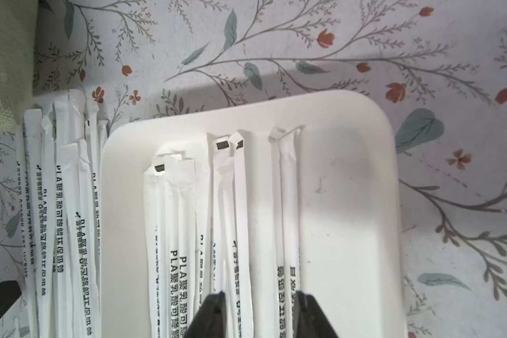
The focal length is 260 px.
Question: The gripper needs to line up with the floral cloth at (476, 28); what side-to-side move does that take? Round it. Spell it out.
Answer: right twelve centimetres

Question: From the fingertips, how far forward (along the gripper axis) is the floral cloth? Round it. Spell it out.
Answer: ten centimetres

